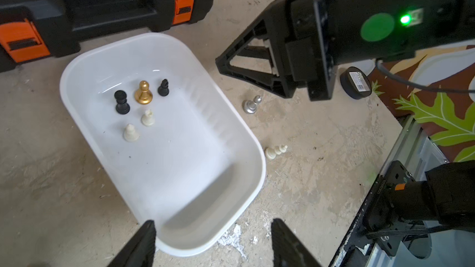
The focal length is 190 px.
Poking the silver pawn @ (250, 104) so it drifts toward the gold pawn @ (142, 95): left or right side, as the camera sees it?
Right.
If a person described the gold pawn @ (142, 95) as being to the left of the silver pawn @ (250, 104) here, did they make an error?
No.
